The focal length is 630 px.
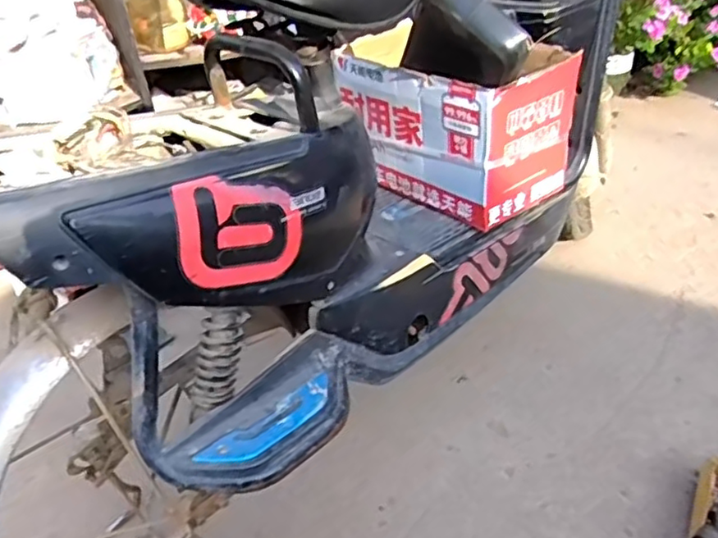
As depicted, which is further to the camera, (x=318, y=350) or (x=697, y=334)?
(x=697, y=334)

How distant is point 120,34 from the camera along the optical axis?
1399mm

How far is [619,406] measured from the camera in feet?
3.341

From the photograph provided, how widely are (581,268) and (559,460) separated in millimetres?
486

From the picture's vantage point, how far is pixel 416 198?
3.098ft

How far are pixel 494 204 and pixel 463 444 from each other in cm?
38.8

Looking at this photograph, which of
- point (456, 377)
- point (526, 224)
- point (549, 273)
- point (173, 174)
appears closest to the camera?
point (173, 174)

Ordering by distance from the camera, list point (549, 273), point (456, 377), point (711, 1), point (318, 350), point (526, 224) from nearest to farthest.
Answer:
point (318, 350)
point (526, 224)
point (456, 377)
point (549, 273)
point (711, 1)

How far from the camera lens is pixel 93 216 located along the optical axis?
466 millimetres

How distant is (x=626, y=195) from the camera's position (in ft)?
4.698

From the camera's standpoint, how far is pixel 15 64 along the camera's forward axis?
130.9cm

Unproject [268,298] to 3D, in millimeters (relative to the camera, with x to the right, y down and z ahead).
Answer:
(-85, 28, 601)

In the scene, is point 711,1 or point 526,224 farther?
point 711,1

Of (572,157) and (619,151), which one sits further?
(619,151)

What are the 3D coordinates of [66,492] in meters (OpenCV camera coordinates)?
(-0.423, 0.324, 0.925)

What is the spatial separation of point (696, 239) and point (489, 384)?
585mm

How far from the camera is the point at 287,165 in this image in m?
0.601

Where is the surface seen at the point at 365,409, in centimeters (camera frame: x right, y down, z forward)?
(1.1, 22.5, 100.9)

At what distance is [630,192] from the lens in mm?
1437

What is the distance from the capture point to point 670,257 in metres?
1.274

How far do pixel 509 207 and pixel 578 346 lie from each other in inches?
14.63

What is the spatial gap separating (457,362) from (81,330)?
71.1cm

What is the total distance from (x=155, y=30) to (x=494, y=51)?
1029 millimetres
